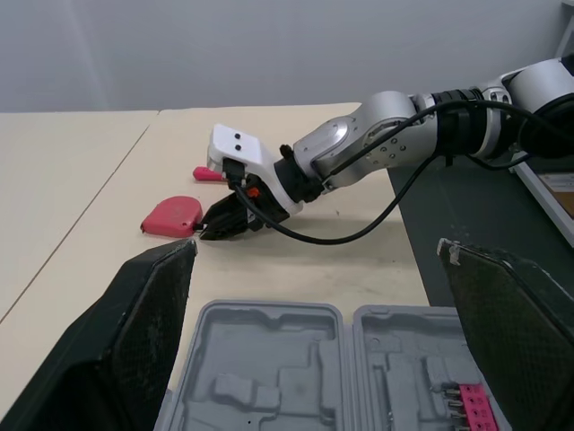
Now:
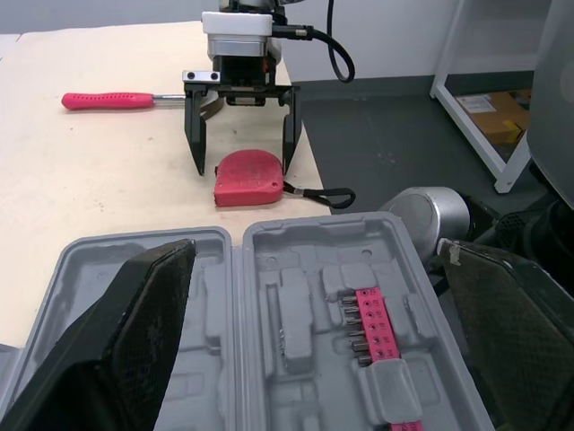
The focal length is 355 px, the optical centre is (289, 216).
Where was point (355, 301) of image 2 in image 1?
[459, 395]
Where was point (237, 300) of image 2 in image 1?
[349, 377]
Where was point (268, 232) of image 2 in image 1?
[375, 315]
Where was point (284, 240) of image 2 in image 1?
[387, 324]
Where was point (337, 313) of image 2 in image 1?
[441, 405]
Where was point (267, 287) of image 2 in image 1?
[374, 368]
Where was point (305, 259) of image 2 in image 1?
[407, 345]
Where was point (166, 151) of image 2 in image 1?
hidden
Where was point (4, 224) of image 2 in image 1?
hidden
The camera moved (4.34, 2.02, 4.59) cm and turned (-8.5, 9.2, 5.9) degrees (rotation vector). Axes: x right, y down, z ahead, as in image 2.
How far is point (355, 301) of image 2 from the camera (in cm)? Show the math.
In image 1: (459, 395)
Lens distortion: small
Corrected for the turn = (459, 395) rotated by (8.5, -9.2, -5.9) degrees = (399, 311)
Shift in x = 399 - 355 = 44 px
Pixels from centre = 399 - 289 = 110 px
Depth = (focal length * move right - pixels from centre * move ahead) / shift = (355 * 4.34 - 110 * 4.59) / 44 = (1540.7 - 504.9) / 44 = 1035.8 / 44 = 23.5 cm
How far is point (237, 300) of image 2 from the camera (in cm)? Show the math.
In image 1: (349, 377)
Lens distortion: small
Corrected for the turn = (349, 377) rotated by (8.5, -9.2, -5.9) degrees = (302, 311)
Shift in x = 302 - 237 = 65 px
Pixels from centre = 302 - 289 = 13 px
Depth = (focal length * move right - pixels from centre * move ahead) / shift = (355 * 4.34 - 13 * 4.59) / 65 = (1540.7 - 59.67) / 65 = 1481.03 / 65 = 22.8 cm
